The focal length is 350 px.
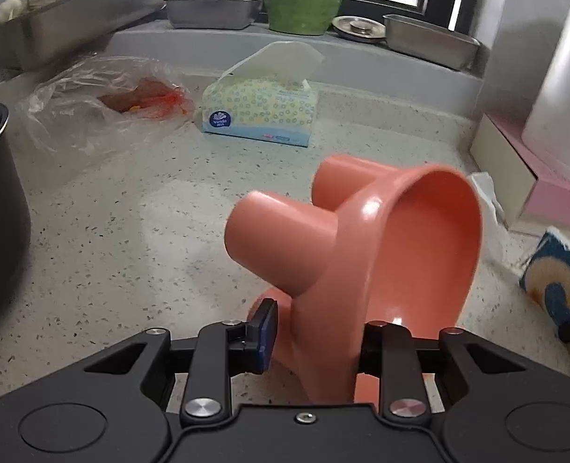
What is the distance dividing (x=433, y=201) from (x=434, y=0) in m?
0.515

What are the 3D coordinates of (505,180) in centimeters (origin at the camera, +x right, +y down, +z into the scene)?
(24.9, -5.7, 33.7)

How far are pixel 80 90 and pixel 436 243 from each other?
1.323 ft

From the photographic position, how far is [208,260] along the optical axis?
26.0 centimetres

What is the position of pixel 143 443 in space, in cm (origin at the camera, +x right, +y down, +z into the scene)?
(-2.5, 3.7, 4.9)

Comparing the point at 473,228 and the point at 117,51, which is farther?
the point at 117,51

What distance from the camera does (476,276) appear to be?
268mm

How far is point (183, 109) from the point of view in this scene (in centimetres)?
42.9

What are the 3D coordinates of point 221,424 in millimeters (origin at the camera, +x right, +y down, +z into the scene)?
(-12, 36, 57)

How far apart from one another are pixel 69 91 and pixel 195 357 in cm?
38.4

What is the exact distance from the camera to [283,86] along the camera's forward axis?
383 millimetres

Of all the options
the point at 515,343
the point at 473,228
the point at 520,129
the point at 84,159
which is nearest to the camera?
the point at 473,228

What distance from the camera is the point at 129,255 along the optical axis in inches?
10.01

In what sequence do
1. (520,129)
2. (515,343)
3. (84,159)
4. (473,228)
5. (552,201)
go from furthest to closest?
(520,129) > (84,159) > (552,201) > (515,343) > (473,228)

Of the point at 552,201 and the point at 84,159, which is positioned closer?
the point at 552,201

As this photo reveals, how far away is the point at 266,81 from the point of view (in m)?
0.381

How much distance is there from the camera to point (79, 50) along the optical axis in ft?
1.294

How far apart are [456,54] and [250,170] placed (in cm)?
31.5

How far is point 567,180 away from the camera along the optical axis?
28.7 centimetres

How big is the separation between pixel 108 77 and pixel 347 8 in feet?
1.336

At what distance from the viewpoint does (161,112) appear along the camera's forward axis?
16.75 inches

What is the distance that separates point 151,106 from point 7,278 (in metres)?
0.315

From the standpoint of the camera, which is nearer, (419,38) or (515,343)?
(515,343)
